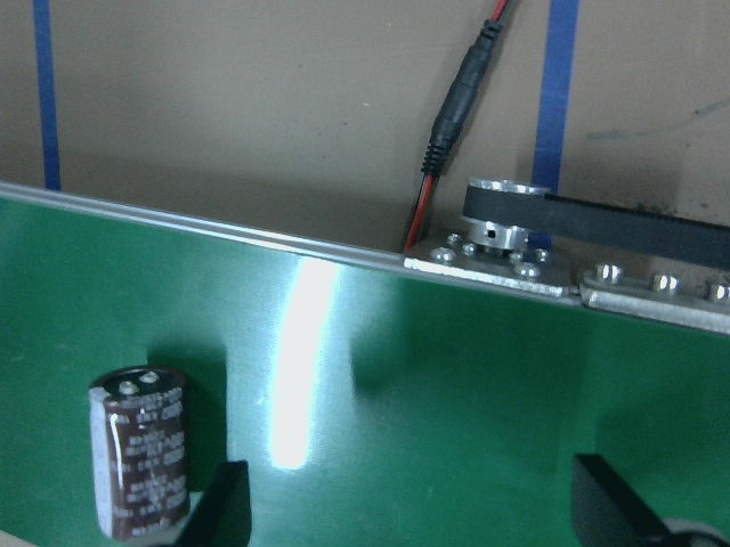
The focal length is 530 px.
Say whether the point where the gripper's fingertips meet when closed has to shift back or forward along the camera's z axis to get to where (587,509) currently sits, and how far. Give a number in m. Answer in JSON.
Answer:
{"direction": "back", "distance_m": 0.025}

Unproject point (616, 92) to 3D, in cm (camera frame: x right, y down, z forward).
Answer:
(8.9, -6.5, 19.1)

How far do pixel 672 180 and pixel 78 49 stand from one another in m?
0.27

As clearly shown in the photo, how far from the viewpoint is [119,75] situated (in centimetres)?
25.2

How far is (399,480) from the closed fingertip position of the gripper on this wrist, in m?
0.01

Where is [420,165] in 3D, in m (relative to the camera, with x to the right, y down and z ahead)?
(0.020, -0.043, 0.217)

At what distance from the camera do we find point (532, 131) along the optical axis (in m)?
0.20

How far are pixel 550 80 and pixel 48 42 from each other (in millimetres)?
241

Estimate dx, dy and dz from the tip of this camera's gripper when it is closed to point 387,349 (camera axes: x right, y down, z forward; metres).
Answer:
(-0.006, -0.036, 0.001)

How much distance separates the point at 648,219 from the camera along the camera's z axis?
0.14 metres

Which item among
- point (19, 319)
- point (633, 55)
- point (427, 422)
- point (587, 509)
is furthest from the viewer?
point (19, 319)

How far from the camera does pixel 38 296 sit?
8.03 inches

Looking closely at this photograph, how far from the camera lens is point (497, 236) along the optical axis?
0.563 ft

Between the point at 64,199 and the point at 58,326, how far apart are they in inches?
1.93

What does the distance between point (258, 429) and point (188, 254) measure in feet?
0.21

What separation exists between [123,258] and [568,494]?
0.16 m

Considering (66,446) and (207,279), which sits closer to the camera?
(207,279)

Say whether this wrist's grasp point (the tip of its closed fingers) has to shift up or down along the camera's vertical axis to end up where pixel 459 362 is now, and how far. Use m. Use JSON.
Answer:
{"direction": "up", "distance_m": 0.033}

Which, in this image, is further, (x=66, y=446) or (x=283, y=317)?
(x=66, y=446)

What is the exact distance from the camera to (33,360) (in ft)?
0.69

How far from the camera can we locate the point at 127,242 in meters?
0.18

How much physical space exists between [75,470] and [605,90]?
0.833 feet

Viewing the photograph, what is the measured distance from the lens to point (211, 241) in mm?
172

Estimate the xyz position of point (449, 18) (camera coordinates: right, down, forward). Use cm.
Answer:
(3.0, -9.7, 20.3)

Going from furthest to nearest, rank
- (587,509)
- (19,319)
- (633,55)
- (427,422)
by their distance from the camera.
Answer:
(19,319)
(633,55)
(427,422)
(587,509)

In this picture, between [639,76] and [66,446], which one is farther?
[66,446]

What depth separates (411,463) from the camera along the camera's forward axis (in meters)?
0.17
